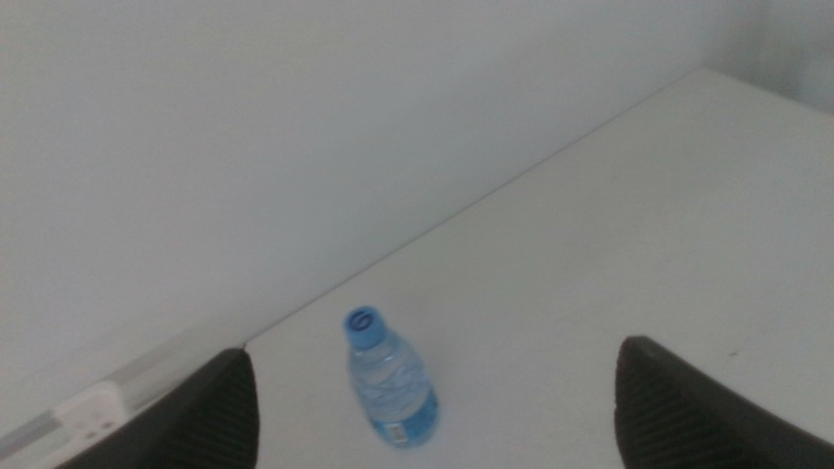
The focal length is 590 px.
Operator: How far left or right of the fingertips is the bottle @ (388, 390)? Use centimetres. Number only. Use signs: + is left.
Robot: +3
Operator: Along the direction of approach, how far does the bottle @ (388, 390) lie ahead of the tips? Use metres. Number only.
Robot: 0.31
